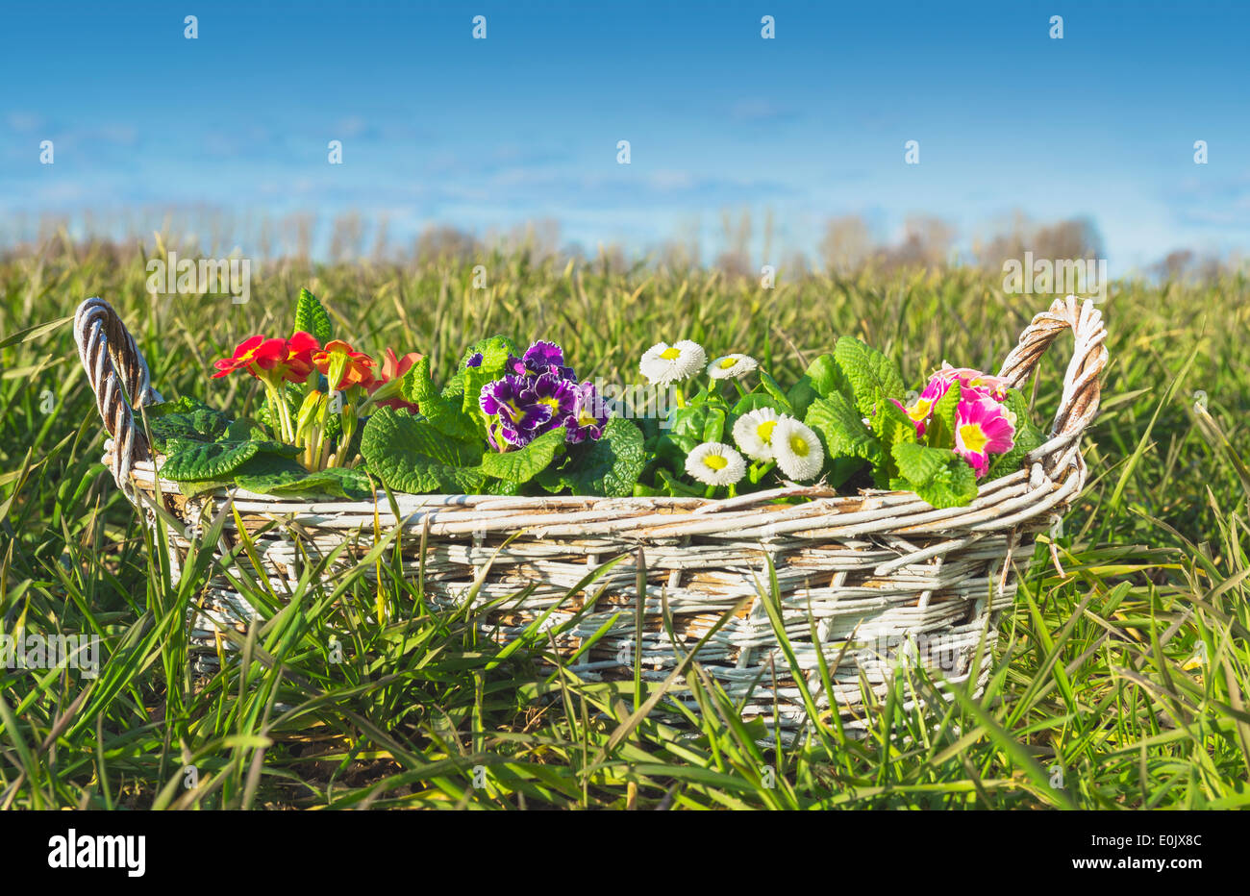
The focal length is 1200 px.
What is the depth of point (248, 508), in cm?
61.3
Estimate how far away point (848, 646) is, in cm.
57.5
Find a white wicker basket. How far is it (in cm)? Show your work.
Location: (683, 551)
Edges: (150, 521), (1020, 566)
Size in the image = sqrt((1020 - 150)^2 + (566 - 521)^2) = 871 px
Actual size: about 43.2 cm
Depth = focal length * actual size / size in the image = 1200 * 43.2 / 871 = 59.5 cm
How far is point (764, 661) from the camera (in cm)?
59.3
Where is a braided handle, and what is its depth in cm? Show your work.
Location: (112, 379)
Edges: (96, 299), (134, 499)
Size in the image = sqrt((134 - 96)^2 + (499 - 299)^2) = 204 px
Actual size: about 10.7 cm
Depth = focal length * actual size / size in the image = 1200 * 10.7 / 204 = 62.9 cm
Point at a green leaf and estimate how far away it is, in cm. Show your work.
Location: (308, 483)
Edges: (236, 482), (367, 484)
Size in the image = sqrt((367 - 236)^2 + (484 - 482)^2) = 131 px
Actual size: about 6.8 cm
Depth = focal length * actual size / size in the image = 1200 * 6.8 / 131 = 62.3 cm
